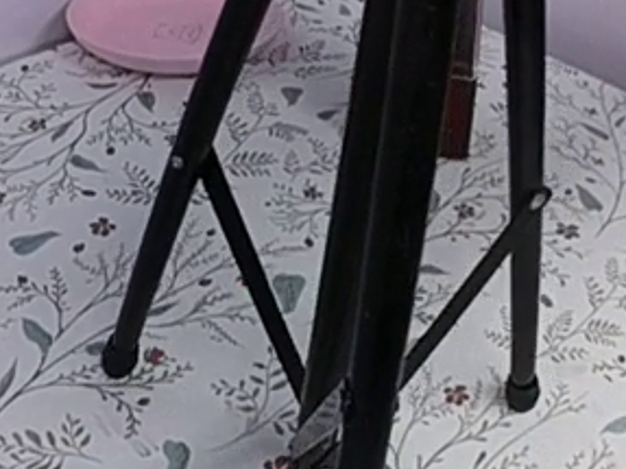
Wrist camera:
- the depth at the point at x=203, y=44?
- Estimated at 645 mm.
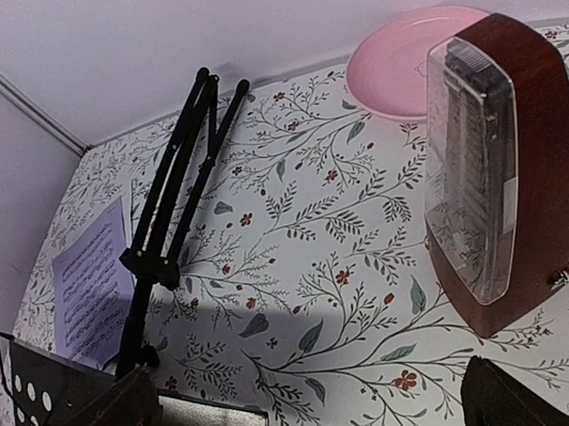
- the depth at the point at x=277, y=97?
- Estimated at 495 mm.
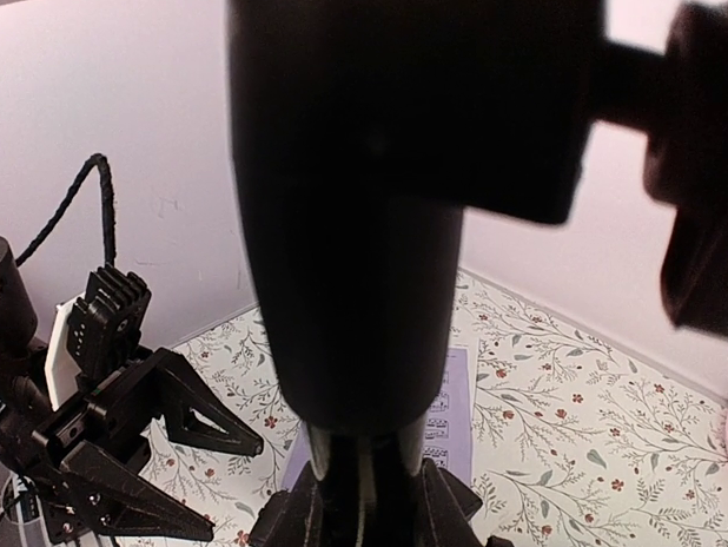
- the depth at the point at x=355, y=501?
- Estimated at 70 mm.
